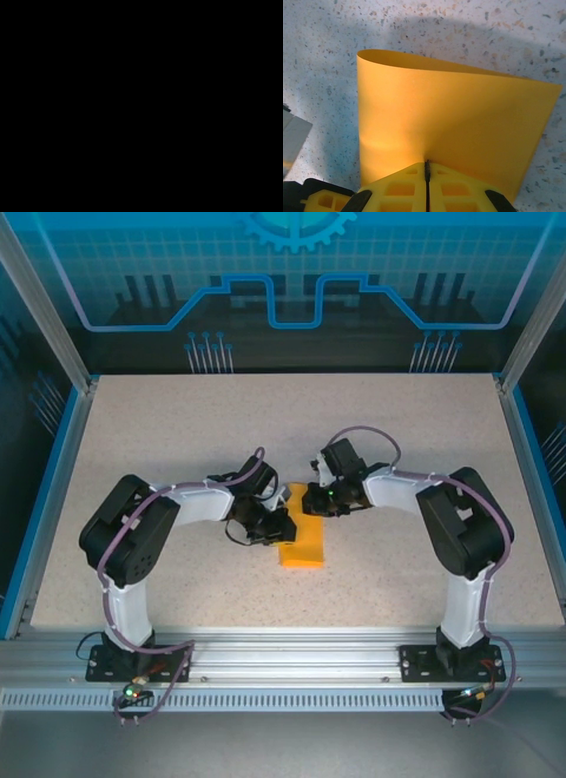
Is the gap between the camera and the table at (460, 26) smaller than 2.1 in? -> No
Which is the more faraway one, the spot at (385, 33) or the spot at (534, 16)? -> spot at (385, 33)
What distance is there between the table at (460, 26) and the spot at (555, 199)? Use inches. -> 3.5
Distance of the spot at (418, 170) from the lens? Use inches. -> 3.1
